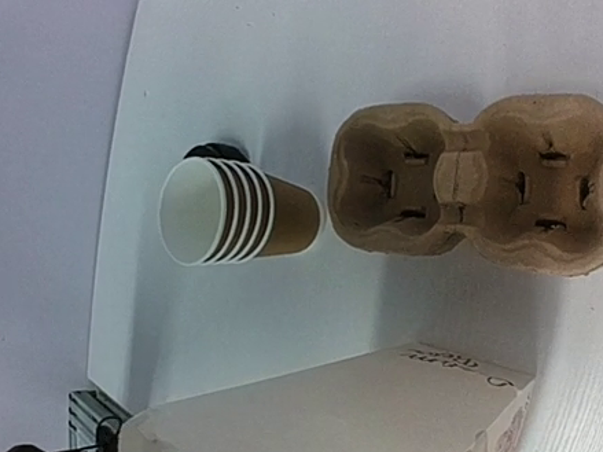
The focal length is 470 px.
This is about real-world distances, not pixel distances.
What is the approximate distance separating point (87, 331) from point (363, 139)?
655 mm

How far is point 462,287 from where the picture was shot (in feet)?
1.209

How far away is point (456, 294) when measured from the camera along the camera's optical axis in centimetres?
37.1

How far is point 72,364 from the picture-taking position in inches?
29.82

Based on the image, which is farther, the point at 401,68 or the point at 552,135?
the point at 401,68

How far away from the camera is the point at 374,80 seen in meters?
0.439

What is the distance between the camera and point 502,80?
357 millimetres

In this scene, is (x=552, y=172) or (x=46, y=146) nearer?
(x=552, y=172)

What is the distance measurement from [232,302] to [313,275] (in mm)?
124

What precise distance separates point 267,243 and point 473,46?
0.250 meters

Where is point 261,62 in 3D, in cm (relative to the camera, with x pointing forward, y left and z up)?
(54.2, 4.5, 19.6)

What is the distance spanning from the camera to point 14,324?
672mm

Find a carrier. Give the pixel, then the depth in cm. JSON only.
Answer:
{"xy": [480, 184], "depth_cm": 28.0}

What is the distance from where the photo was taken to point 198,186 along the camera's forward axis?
14.56 inches

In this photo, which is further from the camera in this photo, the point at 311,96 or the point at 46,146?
the point at 46,146

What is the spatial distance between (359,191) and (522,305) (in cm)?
15.5

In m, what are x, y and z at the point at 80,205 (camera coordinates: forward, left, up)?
(0.745, 0.376, 0.039)

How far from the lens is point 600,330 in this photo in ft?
0.960
